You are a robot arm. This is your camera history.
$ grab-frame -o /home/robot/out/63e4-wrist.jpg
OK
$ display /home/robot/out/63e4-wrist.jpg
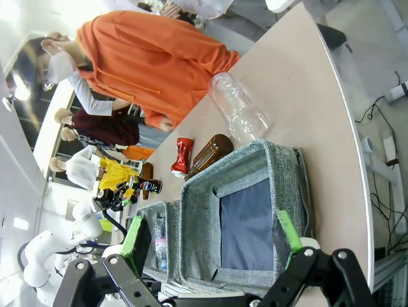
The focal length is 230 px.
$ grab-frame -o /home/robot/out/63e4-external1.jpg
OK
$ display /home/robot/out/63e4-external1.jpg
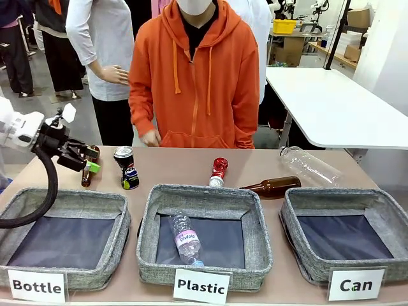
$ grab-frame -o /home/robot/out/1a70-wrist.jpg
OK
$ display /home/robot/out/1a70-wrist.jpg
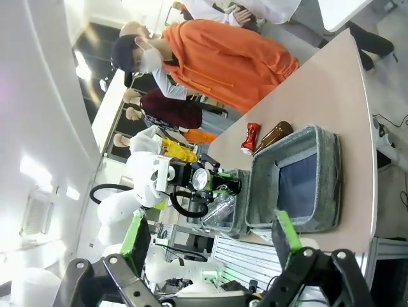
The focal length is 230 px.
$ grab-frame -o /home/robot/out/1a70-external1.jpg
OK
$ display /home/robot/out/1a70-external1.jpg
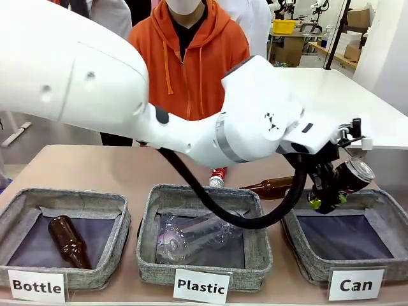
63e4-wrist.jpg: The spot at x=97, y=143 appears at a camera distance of 2282 millimeters.
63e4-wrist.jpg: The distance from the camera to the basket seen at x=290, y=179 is 303 millimeters.
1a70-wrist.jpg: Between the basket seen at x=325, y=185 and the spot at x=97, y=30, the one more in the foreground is the basket seen at x=325, y=185.
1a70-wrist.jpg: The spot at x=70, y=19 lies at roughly 3634 millimeters from the camera.
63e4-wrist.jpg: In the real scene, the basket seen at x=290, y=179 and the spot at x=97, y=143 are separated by 2358 millimeters, point to point.
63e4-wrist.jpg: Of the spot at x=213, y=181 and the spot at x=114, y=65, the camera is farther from the spot at x=114, y=65.
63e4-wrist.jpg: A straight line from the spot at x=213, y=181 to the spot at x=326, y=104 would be 278 millimeters long.
